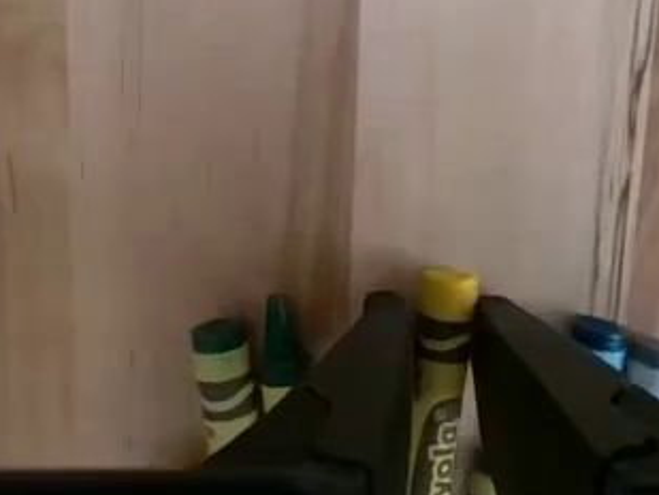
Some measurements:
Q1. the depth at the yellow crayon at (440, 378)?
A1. 99 millimeters

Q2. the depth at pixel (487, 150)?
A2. 100 millimeters

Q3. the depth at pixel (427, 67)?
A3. 98 millimeters

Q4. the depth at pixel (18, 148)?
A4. 105 millimeters

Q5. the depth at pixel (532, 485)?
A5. 77 millimeters

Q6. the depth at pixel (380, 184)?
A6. 103 millimeters

